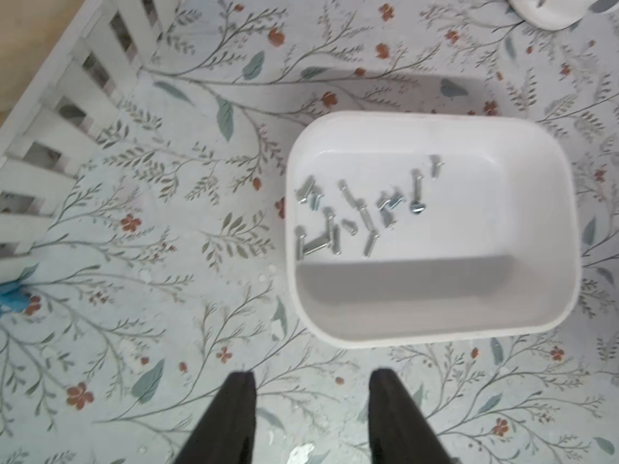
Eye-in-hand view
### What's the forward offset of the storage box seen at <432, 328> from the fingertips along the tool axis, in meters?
0.142 meters forward.

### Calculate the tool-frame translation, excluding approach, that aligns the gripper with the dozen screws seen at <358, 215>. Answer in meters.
You'd move 0.035 meters to the right and 0.086 meters down.

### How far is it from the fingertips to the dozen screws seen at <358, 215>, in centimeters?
Roughly 24.2 centimeters.

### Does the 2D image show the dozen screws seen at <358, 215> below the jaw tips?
No.

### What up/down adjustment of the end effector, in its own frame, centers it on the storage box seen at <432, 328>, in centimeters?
The up/down move of the end effector in its own frame that lines it up with the storage box seen at <432, 328> is 13.2 centimeters down.

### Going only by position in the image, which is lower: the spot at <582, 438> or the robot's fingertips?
The spot at <582, 438> is lower in the image.

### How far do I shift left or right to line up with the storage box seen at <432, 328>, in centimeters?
I'd say 8.7 centimeters to the right.

